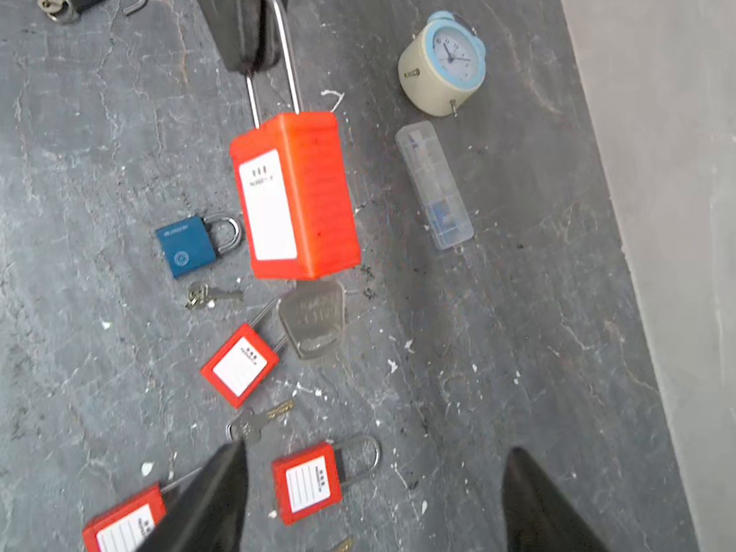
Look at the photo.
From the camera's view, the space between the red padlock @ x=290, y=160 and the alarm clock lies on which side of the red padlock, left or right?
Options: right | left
right
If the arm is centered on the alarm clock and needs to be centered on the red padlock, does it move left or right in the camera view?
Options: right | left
left
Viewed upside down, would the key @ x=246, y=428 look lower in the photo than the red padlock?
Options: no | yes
no
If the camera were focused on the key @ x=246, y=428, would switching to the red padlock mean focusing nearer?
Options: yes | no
yes
